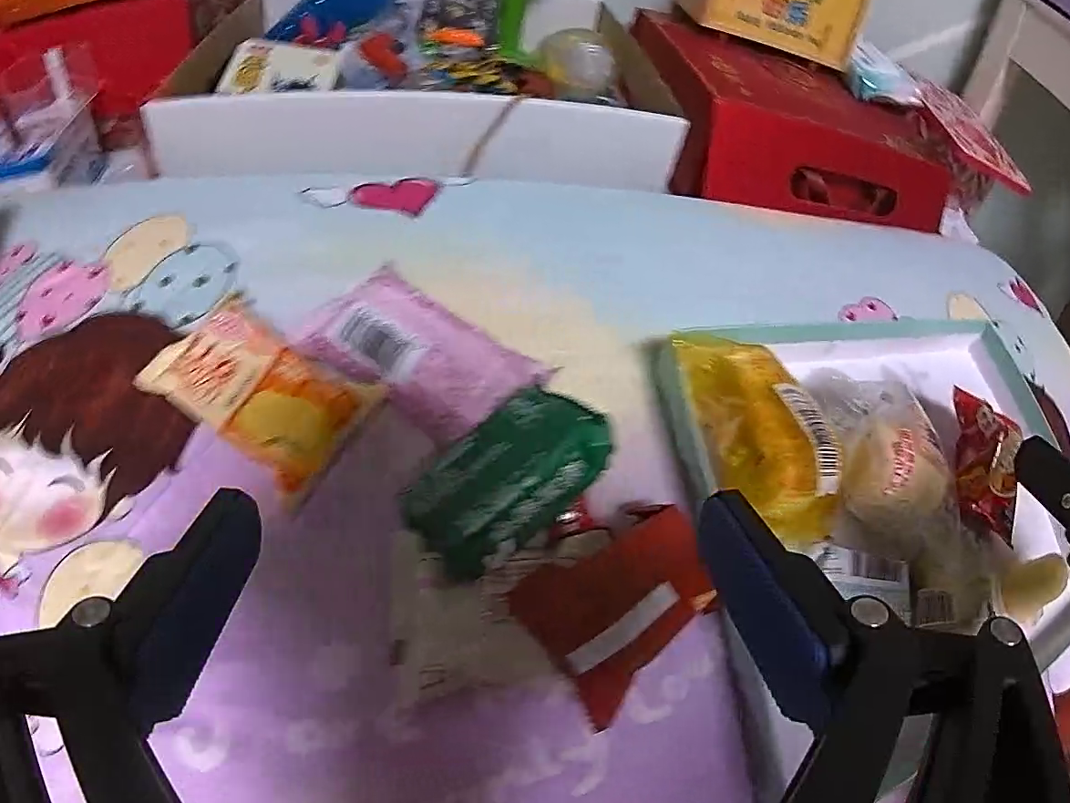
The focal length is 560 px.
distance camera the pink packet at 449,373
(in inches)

It's about 8.8in away.

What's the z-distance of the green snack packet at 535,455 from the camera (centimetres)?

I'd estimate 18.9cm.

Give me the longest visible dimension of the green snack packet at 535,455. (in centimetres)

My estimate is 7.3cm.

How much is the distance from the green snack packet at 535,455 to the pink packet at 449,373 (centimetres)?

Approximately 5.3cm.

